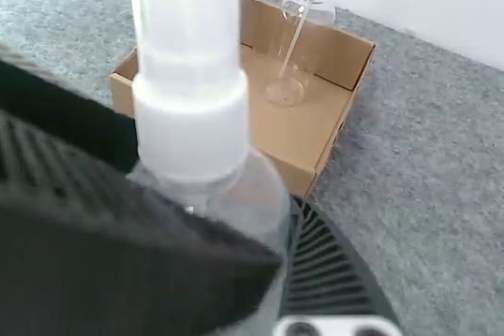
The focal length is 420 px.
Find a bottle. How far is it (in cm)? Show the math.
Pixel: (307, 9)
Edges: (283, 12), (332, 25)
Span in the image = √((332 − 283)² + (25 − 12)²) = 51 px
Real span ≈ 4.2 cm
Depth = focal length × real span ÷ span in the image = 420 × 4.2 ÷ 51 = 34.6 cm
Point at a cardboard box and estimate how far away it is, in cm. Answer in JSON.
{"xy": [296, 136], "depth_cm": 32.8}
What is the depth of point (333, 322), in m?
0.074
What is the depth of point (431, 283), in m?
0.266
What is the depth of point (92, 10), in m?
0.420
